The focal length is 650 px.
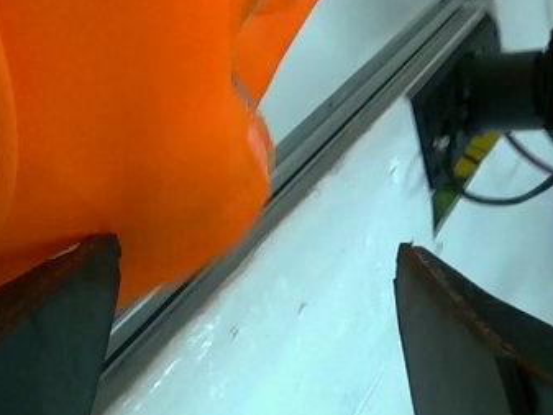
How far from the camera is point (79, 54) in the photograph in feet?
0.397

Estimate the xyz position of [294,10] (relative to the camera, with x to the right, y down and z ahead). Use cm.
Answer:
(0.9, -9.8, 31.6)

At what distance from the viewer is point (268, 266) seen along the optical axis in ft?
1.024

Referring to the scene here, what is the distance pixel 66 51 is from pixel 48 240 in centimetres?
4.4

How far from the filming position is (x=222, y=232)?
0.560 feet

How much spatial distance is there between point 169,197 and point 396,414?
339mm

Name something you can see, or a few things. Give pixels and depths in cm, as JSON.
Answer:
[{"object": "jacket", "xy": [0, 30], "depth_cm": 11.2}, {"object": "table rail", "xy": [394, 54], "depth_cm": 42.9}]

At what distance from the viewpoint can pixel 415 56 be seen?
0.454 m

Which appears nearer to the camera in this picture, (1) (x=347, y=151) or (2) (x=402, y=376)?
(1) (x=347, y=151)

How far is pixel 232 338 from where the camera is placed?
29.2 centimetres

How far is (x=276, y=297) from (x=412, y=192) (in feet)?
0.547

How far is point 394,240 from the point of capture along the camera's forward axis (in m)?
0.424

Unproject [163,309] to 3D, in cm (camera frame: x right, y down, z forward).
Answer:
(-4.8, 4.3, 27.3)

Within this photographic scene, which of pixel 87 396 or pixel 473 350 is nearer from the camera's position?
pixel 473 350

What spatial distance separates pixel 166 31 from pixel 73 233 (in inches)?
2.01

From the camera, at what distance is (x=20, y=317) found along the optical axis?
0.095 metres

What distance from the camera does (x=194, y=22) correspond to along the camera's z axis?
0.124 meters

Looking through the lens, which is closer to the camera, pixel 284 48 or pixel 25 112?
pixel 25 112
